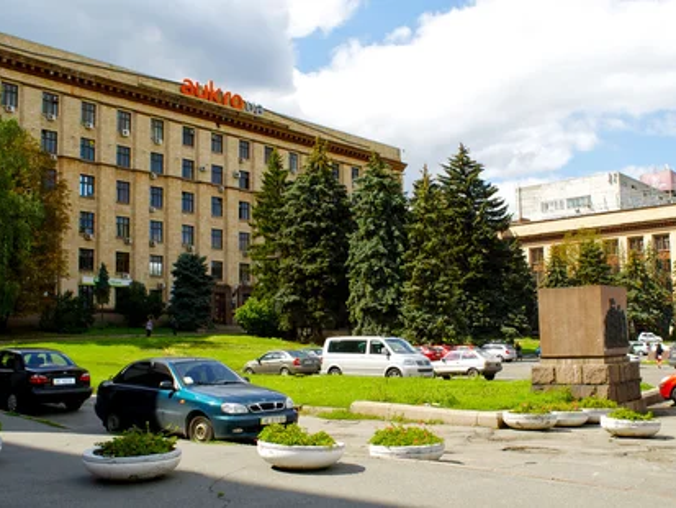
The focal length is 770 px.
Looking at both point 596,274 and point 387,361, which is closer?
point 387,361

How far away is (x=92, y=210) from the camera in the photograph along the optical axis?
60.3m

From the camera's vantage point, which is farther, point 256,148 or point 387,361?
point 256,148

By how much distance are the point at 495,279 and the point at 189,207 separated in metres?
28.6

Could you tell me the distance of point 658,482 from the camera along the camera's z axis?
903 centimetres

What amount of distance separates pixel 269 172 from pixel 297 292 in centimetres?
1311

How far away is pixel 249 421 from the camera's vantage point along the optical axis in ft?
39.7

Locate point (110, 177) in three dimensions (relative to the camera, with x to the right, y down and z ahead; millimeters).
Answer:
(-17685, -5930, 61377)

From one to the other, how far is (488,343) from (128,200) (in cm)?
3118

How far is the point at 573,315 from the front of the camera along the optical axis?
16.7 meters

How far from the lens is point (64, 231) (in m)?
55.2

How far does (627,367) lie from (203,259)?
46.2 m

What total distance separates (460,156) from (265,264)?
54.7ft

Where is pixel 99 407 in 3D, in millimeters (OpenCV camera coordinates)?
(-4375, 2808, 14466)

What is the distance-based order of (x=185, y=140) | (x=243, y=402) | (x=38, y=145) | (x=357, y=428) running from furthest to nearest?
(x=185, y=140)
(x=38, y=145)
(x=357, y=428)
(x=243, y=402)

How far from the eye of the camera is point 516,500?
7424 millimetres

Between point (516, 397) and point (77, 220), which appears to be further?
point (77, 220)

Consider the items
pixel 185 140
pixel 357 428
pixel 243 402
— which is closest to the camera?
pixel 243 402

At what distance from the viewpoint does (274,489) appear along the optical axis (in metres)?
8.13

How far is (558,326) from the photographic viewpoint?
1685cm

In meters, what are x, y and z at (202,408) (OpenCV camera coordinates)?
(-2.15, 2.45, 12.40)

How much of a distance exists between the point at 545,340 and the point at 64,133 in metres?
50.1

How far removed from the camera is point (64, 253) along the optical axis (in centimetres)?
5583
